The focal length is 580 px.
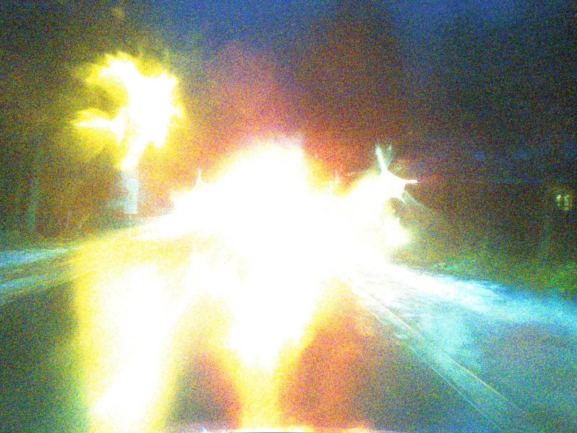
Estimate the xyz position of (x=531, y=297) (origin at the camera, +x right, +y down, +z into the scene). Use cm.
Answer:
(422, 134, 1026)

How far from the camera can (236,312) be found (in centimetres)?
892

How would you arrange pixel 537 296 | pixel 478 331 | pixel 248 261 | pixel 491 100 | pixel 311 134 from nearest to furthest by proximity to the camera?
1. pixel 478 331
2. pixel 537 296
3. pixel 248 261
4. pixel 491 100
5. pixel 311 134

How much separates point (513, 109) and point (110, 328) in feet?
52.0

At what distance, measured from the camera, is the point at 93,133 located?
23.3 meters

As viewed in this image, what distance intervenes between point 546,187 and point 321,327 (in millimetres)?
18272

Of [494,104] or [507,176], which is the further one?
[507,176]

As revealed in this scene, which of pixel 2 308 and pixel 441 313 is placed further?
pixel 2 308

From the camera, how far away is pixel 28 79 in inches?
959

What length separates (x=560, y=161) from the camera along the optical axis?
23.1 metres

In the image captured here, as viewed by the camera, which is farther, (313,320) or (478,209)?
(478,209)

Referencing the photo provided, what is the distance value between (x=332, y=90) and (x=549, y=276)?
4193 cm

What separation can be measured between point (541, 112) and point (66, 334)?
53.0ft

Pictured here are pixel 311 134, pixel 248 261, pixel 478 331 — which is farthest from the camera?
pixel 311 134

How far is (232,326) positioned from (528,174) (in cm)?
1615

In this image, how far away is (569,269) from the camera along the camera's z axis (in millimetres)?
10044

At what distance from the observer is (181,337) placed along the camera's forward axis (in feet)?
23.5

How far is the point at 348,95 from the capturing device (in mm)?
49589

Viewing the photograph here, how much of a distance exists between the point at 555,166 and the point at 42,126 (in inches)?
820

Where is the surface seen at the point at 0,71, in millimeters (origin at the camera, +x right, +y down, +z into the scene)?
(-11489, -5496, 22894)

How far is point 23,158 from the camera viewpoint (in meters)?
32.5

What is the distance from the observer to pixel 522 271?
472 inches

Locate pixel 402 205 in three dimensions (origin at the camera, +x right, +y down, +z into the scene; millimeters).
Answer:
(5087, -483, 26069)
